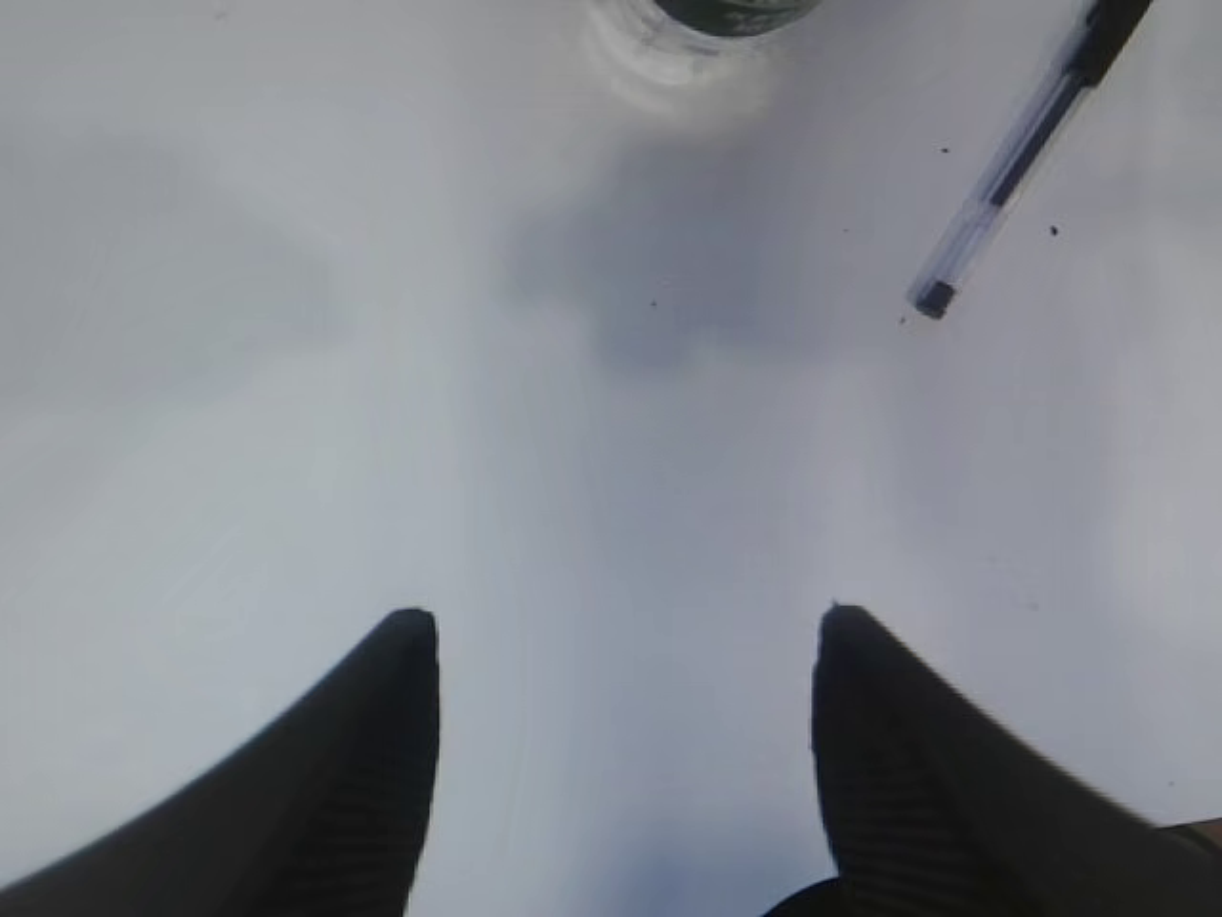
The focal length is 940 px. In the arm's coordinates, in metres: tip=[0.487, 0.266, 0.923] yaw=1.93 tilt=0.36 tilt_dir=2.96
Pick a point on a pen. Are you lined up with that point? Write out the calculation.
Pen: pixel (1037, 125)
Going straight down, the gripper lands at: (520, 507)
Offset right in the picture ≈ 0.154 m
Offset up in the picture ≈ 0.114 m
Picture right, in the arm's axes = (cos(yaw), sin(yaw)) = (cos(1.93), sin(1.93)) = (-0.352, 0.936)
Picture up, in the arm's axes = (-sin(yaw), cos(yaw)) = (-0.936, -0.352)
Move = offset right × picture right + offset up × picture up = 0.154 × (-0.352, 0.936) + 0.114 × (-0.936, -0.352) = (-0.161, 0.104) m
New position = tip + move = (0.487, 0.266) + (-0.161, 0.104) = (0.326, 0.370) m
Length of the move = √((-0.161)² + 0.104²) = 0.192 m
Lined up (within 0.02 m)? 0.192 ≥ 0.02, so no
